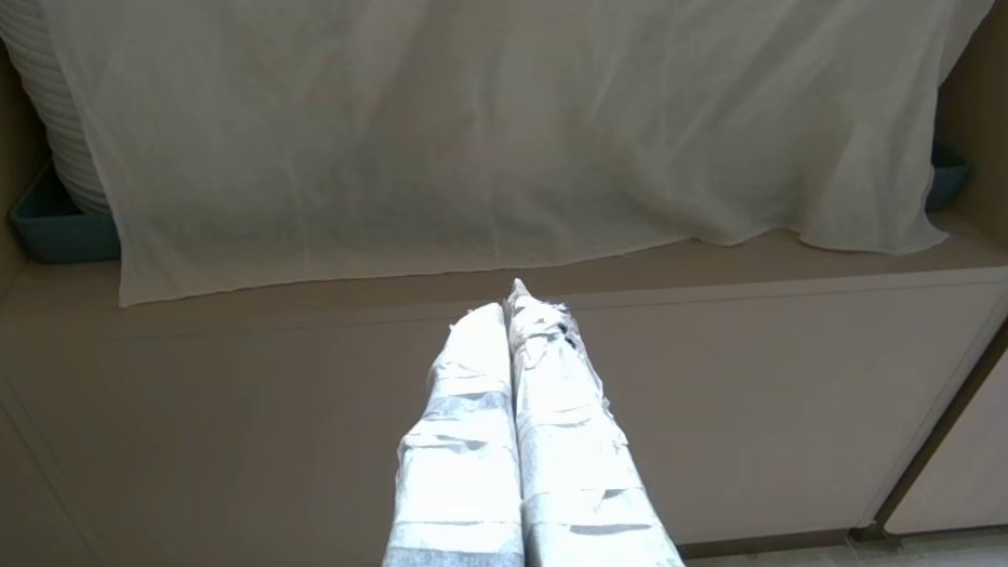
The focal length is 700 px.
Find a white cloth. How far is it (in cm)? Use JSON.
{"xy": [363, 121], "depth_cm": 50.5}
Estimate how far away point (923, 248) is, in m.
0.550
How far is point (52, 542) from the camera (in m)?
0.651
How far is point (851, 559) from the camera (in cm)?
77.0
